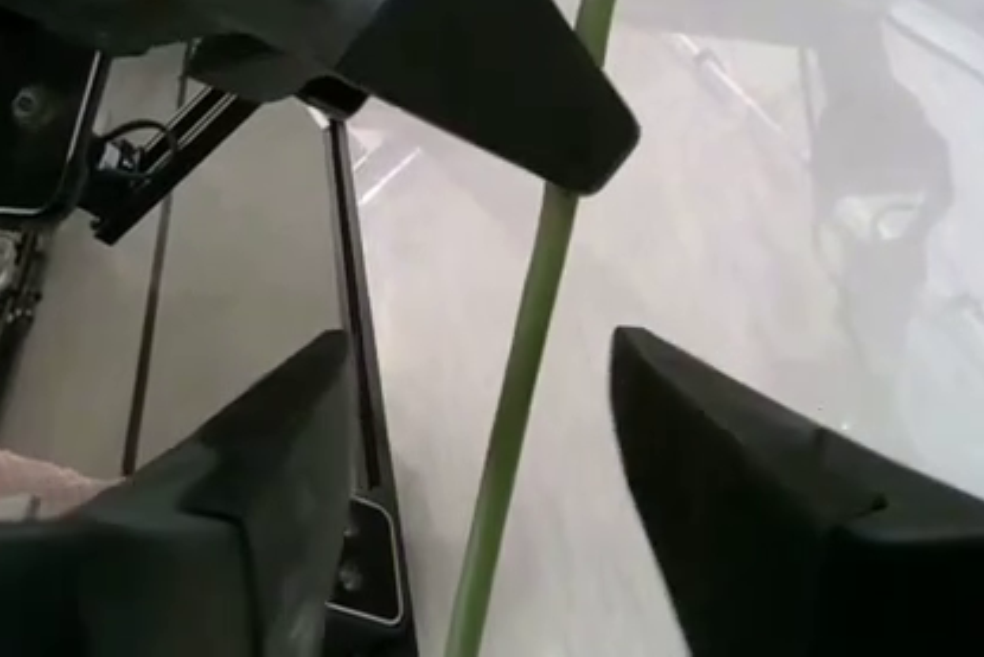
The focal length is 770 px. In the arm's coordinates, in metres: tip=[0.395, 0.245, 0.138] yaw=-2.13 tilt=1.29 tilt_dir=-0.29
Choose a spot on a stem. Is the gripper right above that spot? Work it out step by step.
Stem: at (544, 278)
Where the gripper would land: (860, 629)
Gap right in the picture ≈ 0.016 m (as if seen from straight overhead; perspective puts the point's pixel left of the landing spot)
Gap up in the picture ≈ 0.002 m
Picture right, in the arm's axes = (cos(yaw), sin(yaw)) = (cos(-2.13), sin(-2.13)) = (-0.531, -0.848)
Picture up, in the arm's axes = (-sin(yaw), cos(yaw)) = (0.848, -0.531)
Move = gap right × picture right + gap up × picture up = 0.016 × (-0.531, -0.848) + 0.002 × (0.848, -0.531) = (-0.007, -0.015) m
Target = tip + move = (0.395, 0.245) + (-0.007, -0.015) = (0.388, 0.230) m
Distance to move = √((-0.007)² + (-0.015)²) = 0.017 m
Lined up (within 0.02 m)? 0.017 < 0.02, so yes
